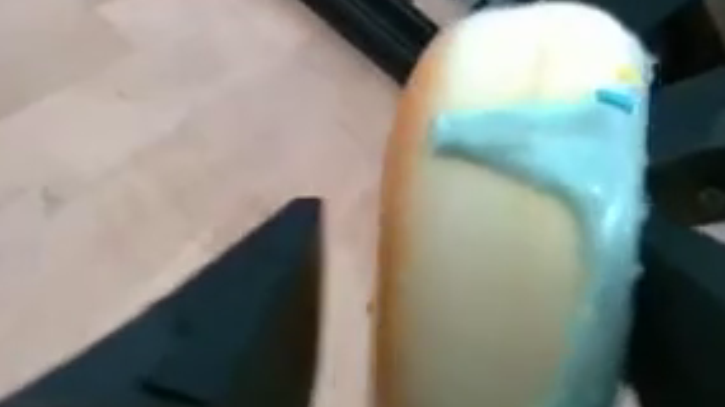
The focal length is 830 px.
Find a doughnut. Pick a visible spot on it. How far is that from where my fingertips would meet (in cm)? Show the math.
Where the fingertips would meet: at (459, 226), depth ≈ 11.0 cm
Doughnut: at (517, 240), depth ≈ 7.8 cm
Ahead = object depth - fingertip depth = 7.8 - 11.0 = -3.2 cm
Right of the fingertips ≈ 0.3 cm
Down from the fingertips ≈ -0.4 cm
Distance = √(ahead² + right² + down²) = √((-3.2)² + 0.3² + (-0.4)²) = 3.2 cm
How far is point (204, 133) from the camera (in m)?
0.413
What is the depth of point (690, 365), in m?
0.081
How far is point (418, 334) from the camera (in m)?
0.080
